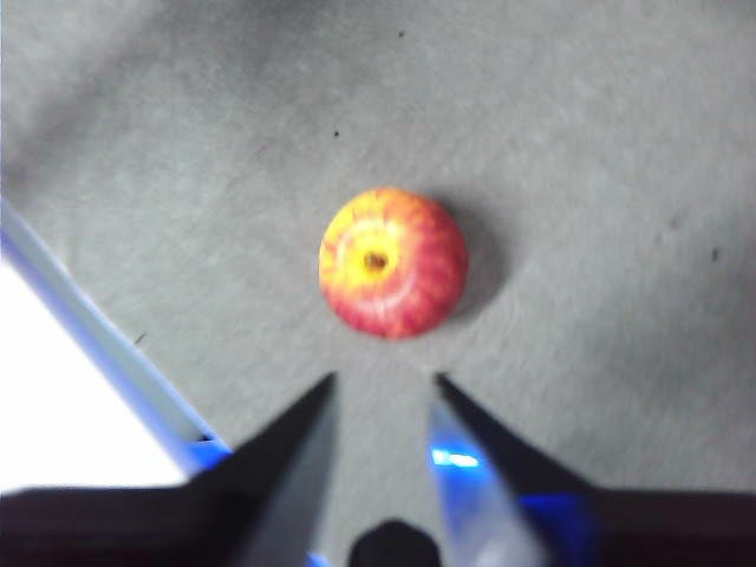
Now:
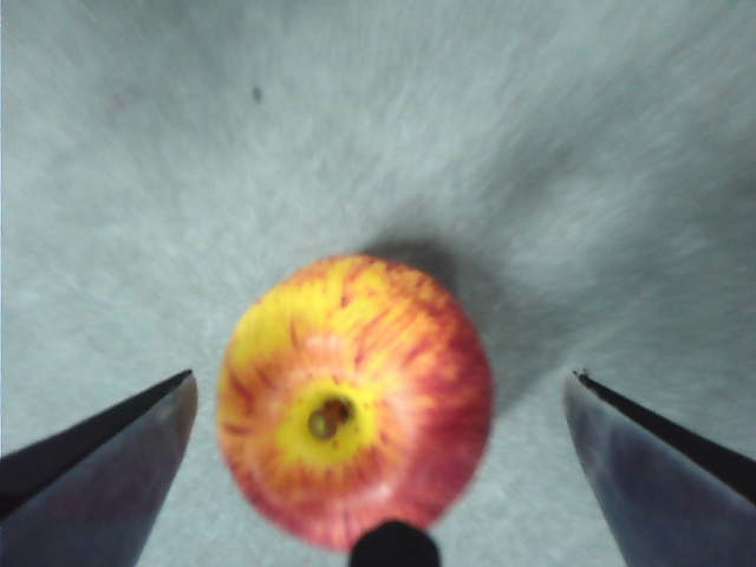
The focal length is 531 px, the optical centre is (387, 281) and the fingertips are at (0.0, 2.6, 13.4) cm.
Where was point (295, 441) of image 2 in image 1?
[358, 271]
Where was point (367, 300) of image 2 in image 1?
[389, 195]
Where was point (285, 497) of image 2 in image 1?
[353, 300]
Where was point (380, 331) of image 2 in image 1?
[395, 206]
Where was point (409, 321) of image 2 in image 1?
[409, 202]
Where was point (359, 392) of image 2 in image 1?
[388, 239]
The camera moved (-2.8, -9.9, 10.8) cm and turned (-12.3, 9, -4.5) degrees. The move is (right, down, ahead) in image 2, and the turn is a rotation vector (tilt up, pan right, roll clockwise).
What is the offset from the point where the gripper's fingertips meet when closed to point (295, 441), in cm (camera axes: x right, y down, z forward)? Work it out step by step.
In image 1: (358, 271)
Lens distortion: small
With the camera's turn undone = (358, 271) rotated by (12.3, -9, 4.5) degrees = (276, 147)
Disparity in y = 147 - 441 = -294 px
Pixels from centre = 147 - 281 = -134 px
Depth = (focal length × move down - pixels from centre × move ahead) / disparity = (531 × (-9.9) - (-134) × 10.8) / (-294) = (-5256.9 - (-1447.2)) / (-294) = -3809.7 / (-294) = 13.0 cm
Right of the camera = (x - centre x) × depth / focal length = (295 - 387) × 13.0 / 531 = -2.3 cm
Down from the camera = (y - centre y) × depth / focal length = (441 - 281) × 13.0 / 531 = 3.9 cm
From the fingertips = (right, down, depth) - fingertips = (-2.3, 3.9, 13.0) - (0.0, 2.6, 13.4) = (-2.3, 1.3, -0.4) cm
Between the fingers? maybe
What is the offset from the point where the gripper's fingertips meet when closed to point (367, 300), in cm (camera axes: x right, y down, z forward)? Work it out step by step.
In image 1: (389, 195)
Lens distortion: small
With the camera's turn undone = (389, 195) rotated by (12.3, -9, 4.5) degrees = (314, 67)
Disparity in y = 67 - 300 = -233 px
Pixels from centre = 67 - 281 = -214 px
Depth = (focal length × move down - pixels from centre × move ahead) / disparity = (531 × (-9.9) - (-214) × 10.8) / (-233) = (-5256.9 - (-2311.2)) / (-233) = -2945.7 / (-233) = 12.6 cm
Right of the camera = (x - centre x) × depth / focal length = (367 - 387) × 12.6 / 531 = -0.5 cm
Down from the camera = (y - centre y) × depth / focal length = (300 - 281) × 12.6 / 531 = 0.5 cm
From the fingertips = (right, down, depth) - fingertips = (-0.5, 0.5, 12.6) - (0.0, 2.6, 13.4) = (-0.5, -2.1, -0.8) cm
Between the fingers? no
